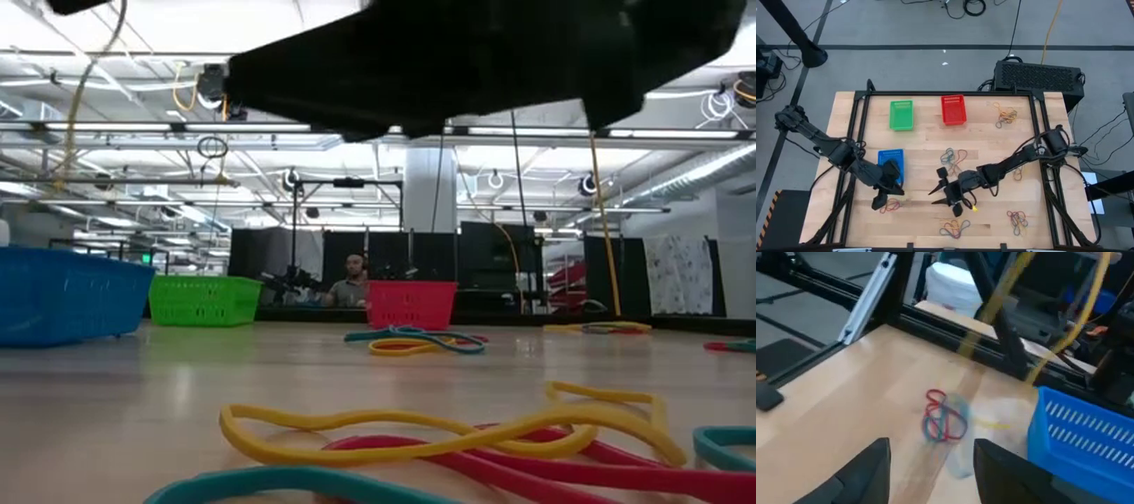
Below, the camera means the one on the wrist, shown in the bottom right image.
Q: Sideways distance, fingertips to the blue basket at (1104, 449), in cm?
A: right: 21.4
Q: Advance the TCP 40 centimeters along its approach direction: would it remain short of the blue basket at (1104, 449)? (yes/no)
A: no
